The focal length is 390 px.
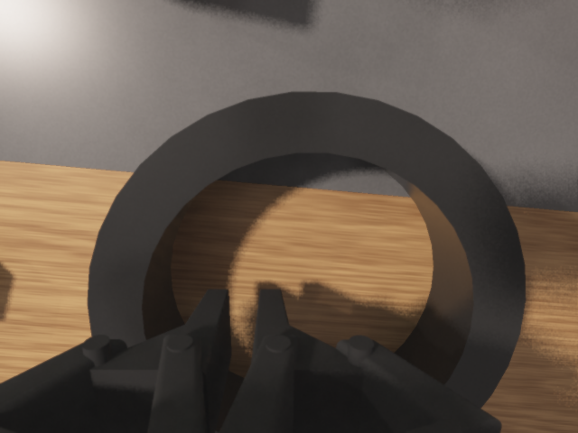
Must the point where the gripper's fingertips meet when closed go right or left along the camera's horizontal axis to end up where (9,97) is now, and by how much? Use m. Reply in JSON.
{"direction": "left", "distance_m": 0.060}

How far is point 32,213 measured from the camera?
0.105m

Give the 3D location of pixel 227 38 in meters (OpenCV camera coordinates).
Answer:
(-0.015, -0.045, 0.096)

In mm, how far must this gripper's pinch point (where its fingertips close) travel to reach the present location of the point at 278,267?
20

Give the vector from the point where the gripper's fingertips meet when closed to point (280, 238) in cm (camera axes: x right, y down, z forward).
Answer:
(0.9, -2.1, 1.0)

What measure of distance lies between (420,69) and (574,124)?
0.045m

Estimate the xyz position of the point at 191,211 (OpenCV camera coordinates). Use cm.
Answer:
(-2.7, -0.1, 10.6)

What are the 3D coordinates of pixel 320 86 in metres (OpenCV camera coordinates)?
(0.008, -0.034, 0.100)

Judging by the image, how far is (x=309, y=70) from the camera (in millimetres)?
99

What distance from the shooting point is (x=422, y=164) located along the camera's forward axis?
8.0 centimetres

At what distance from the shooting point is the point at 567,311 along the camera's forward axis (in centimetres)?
11.7

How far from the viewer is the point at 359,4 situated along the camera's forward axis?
0.312 feet

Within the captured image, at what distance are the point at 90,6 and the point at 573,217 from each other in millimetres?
140

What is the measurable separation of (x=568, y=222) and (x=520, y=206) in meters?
0.015

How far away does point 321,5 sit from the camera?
0.312 feet

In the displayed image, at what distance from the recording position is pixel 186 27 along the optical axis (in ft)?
0.313

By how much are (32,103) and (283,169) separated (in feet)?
0.219

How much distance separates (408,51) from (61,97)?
0.089 m

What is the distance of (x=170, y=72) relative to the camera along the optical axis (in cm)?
9.8

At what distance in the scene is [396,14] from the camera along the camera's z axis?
9.6cm

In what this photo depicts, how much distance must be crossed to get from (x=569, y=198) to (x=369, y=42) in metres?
0.071
